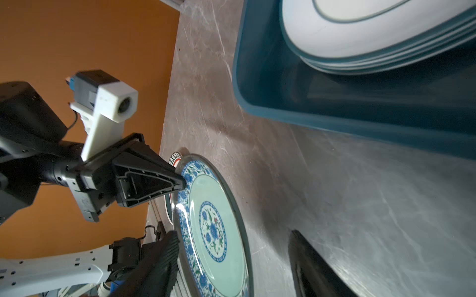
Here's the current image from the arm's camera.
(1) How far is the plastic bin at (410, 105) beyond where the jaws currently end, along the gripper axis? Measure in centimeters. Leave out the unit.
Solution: 5.1
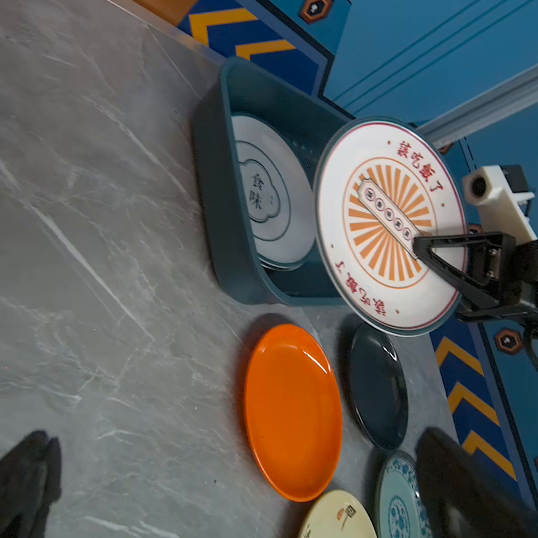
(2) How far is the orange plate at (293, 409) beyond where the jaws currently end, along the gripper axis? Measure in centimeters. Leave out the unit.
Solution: 21.2
